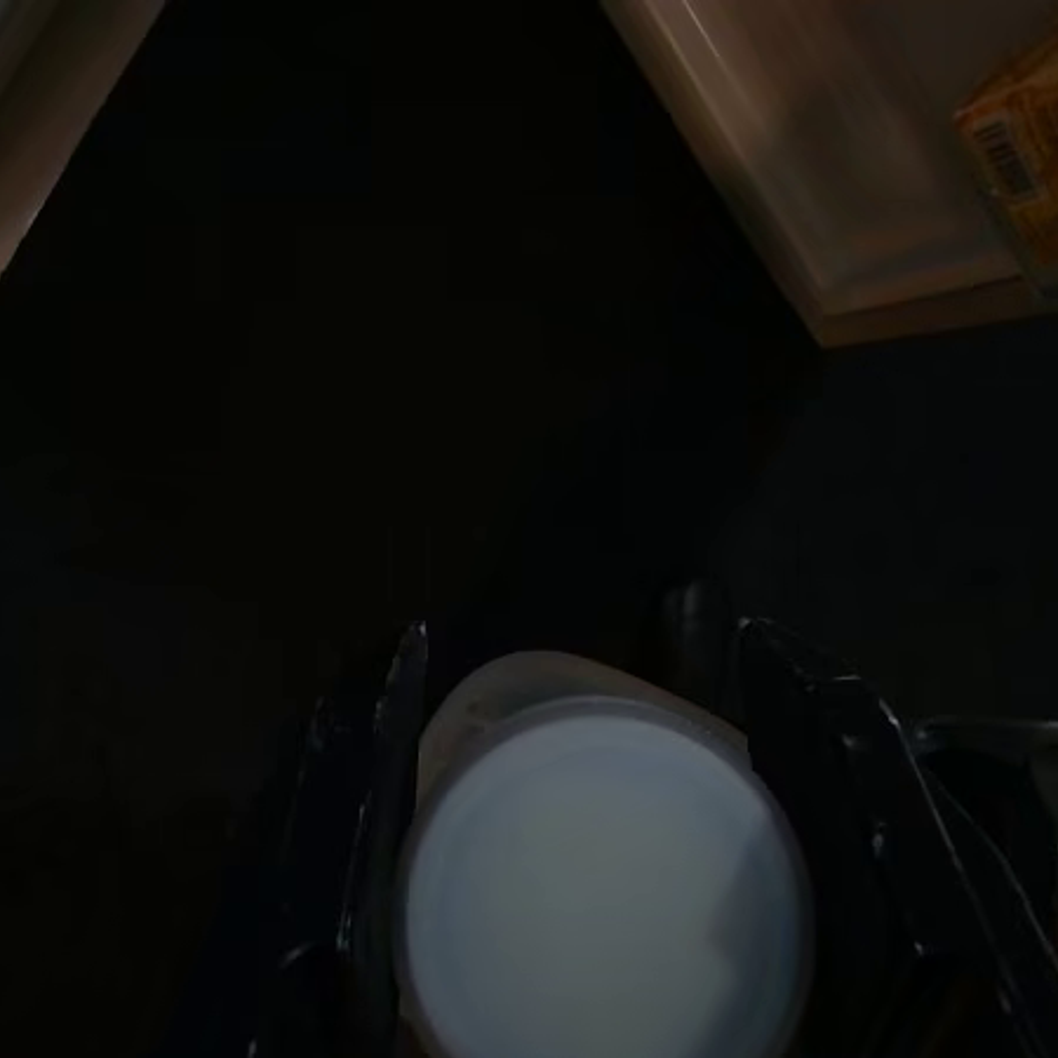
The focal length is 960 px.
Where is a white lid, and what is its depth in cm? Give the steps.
Pixel: (603, 918)
Edges: (396, 889), (809, 889)
Size in pixels = 809 − 396 = 413 px
Actual size ≈ 3.4 cm
Depth = focal length × actual size / size in pixels = 960 × 3.4 / 413 = 7.9 cm
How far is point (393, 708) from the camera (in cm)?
8.9
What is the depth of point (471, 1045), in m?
0.07
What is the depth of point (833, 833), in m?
0.08
